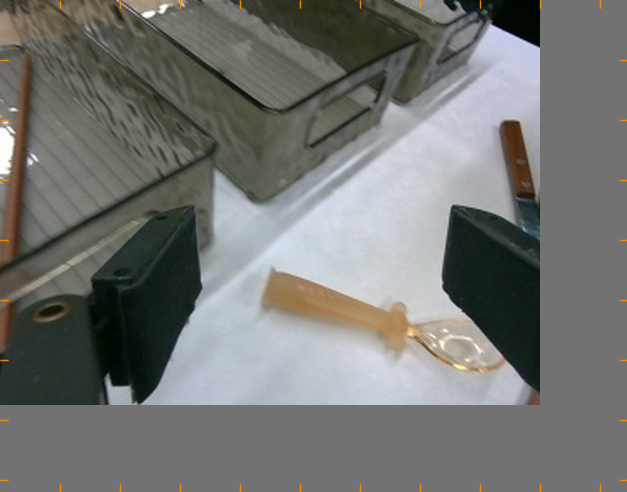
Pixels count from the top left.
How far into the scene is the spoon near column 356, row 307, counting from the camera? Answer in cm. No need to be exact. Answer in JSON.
{"value_cm": 19}
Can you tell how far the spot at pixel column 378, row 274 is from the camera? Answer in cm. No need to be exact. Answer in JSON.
{"value_cm": 22}
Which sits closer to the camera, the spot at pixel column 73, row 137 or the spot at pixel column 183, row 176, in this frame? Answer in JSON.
{"value": "spot at pixel column 183, row 176"}
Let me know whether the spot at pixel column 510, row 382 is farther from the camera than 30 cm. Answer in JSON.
{"value": false}
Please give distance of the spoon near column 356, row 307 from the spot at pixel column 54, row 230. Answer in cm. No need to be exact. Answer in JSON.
{"value_cm": 17}
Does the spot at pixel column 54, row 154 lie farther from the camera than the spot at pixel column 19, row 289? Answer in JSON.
{"value": true}
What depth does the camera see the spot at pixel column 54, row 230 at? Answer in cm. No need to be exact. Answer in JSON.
{"value_cm": 21}
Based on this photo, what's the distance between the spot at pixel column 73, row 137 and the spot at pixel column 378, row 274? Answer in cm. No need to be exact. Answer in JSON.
{"value_cm": 22}
